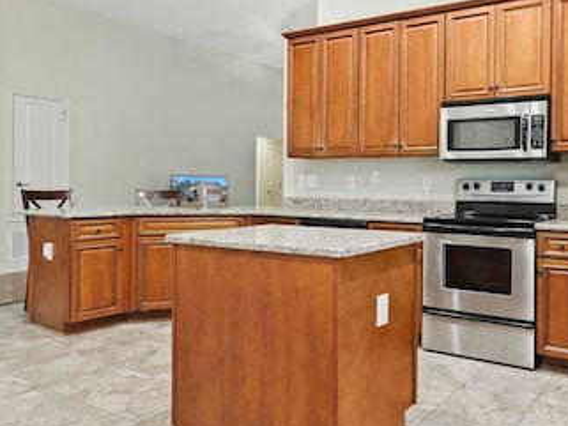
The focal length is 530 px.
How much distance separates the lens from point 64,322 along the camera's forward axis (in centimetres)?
439

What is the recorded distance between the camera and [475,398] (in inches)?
108

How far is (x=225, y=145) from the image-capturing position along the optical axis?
9555 millimetres

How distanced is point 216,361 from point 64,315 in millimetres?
2435

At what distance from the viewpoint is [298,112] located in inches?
185

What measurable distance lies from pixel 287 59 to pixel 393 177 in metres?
1.44

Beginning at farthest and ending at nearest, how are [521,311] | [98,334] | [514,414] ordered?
[98,334]
[521,311]
[514,414]

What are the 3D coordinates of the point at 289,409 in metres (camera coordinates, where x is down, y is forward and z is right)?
(0.74, 2.08, 0.03)

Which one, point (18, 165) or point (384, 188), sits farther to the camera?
point (18, 165)

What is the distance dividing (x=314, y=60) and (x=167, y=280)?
2.19 meters

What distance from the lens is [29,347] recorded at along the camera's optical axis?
413 centimetres

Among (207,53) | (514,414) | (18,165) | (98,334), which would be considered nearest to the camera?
(514,414)

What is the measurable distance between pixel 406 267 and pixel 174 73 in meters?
7.22

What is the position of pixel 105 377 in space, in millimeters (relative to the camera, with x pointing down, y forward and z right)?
(954, 3434, -1001)

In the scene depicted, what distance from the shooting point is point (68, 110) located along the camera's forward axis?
7.61 metres

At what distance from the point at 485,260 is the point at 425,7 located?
2057 mm

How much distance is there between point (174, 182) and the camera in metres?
8.71

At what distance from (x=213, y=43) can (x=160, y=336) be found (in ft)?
19.6

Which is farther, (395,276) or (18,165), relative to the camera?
(18,165)

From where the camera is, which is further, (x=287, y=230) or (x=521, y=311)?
(x=521, y=311)

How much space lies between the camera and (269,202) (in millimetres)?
10472

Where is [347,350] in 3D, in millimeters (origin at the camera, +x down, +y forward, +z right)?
(505, 1964, 242)

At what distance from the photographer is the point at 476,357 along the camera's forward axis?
333 centimetres
